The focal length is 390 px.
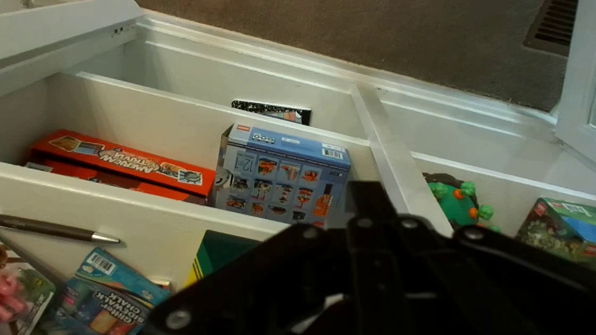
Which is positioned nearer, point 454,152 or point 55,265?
point 55,265

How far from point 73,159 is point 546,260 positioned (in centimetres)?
61.3

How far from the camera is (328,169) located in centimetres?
58.5

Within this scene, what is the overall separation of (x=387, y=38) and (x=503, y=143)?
0.370 metres

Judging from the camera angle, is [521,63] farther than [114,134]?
Yes

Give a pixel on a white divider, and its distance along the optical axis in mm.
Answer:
[389,159], 528 mm

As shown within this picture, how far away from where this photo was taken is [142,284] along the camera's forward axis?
0.378m

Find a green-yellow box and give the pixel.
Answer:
[220, 250]

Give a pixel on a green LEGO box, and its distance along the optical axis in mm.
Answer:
(586,234), 577 mm

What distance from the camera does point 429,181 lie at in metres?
0.619

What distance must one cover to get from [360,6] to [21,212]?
781 millimetres

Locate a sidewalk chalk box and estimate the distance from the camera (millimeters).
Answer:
[109, 307], 380 millimeters

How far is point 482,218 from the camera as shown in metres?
0.622

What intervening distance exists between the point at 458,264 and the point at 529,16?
99.3cm

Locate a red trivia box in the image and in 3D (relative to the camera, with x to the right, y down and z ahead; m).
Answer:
(125,162), at (-0.268, -0.008, 0.600)

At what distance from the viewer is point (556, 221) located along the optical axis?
2.018 feet

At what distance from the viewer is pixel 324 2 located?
892 mm

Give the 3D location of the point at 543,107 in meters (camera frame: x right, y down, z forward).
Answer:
(0.620, -0.151, 0.993)

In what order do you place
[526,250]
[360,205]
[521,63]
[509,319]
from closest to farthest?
1. [509,319]
2. [526,250]
3. [360,205]
4. [521,63]

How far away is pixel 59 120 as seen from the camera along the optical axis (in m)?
0.623

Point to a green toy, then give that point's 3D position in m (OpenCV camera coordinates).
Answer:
[456,206], at (0.245, 0.061, 0.606)

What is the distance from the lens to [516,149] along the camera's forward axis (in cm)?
93.5

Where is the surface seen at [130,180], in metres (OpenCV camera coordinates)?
(-0.252, 0.020, 0.580)
